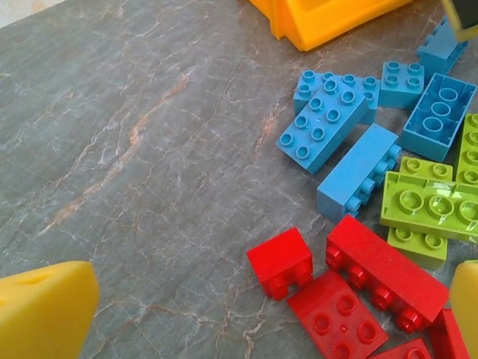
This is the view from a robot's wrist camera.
Vertical direction in the photo, the small red brick near (280, 261) to the blue bricks: up.
Horizontal side of the blue bricks where the fingertips appear: left
